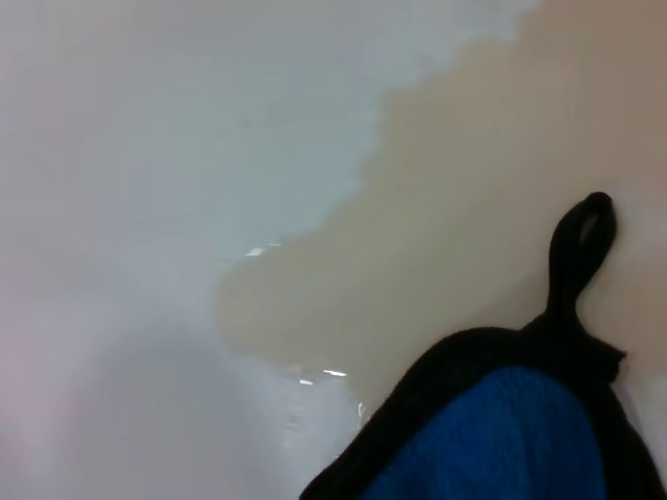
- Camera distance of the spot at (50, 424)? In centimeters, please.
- 22.4 centimeters
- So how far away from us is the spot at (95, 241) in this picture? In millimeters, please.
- 235 millimeters
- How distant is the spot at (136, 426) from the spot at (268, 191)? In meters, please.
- 0.092 meters
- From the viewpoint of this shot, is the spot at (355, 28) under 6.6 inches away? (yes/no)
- no
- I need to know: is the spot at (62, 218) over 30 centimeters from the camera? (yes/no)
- no
